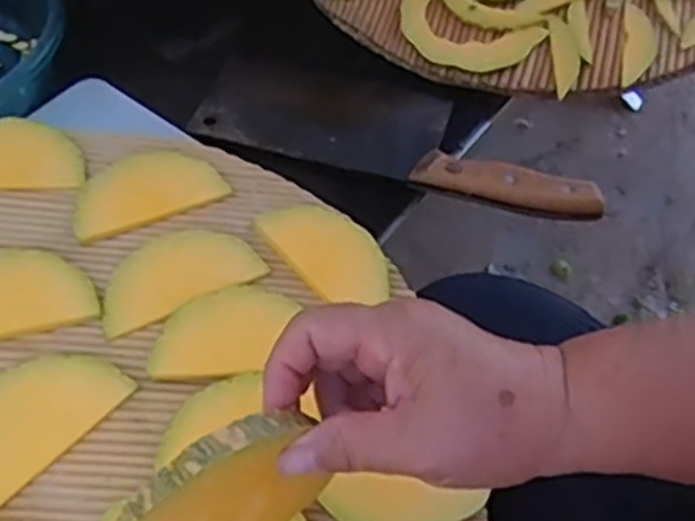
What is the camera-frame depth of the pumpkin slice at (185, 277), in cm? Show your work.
Edges: (102, 320), (257, 253)
Physical span parallel to the image plane ~ 10.0 cm
Apparent span = sqrt((257 - 102)**2 + (320 - 253)**2) = 169 px
Focal length ~ 840 px
Distance = focal length * physical span / apparent span = 840 * 10.0 / 169 = 49.7 cm
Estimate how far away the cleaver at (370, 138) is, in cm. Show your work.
Edges: (205, 96), (598, 187)
Physical span parallel to the image plane ~ 30.8 cm
Apparent span = sqrt((598 - 205)**2 + (187 - 96)**2) = 403 px
Distance = focal length * physical span / apparent span = 840 * 30.8 / 403 = 64.2 cm
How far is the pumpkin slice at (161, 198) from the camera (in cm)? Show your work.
Edges: (74, 232), (226, 181)
Physical span parallel to the image plane ~ 10.1 cm
Apparent span = sqrt((226 - 74)**2 + (232 - 181)**2) = 160 px
Distance = focal length * physical span / apparent span = 840 * 10.1 / 160 = 53.0 cm
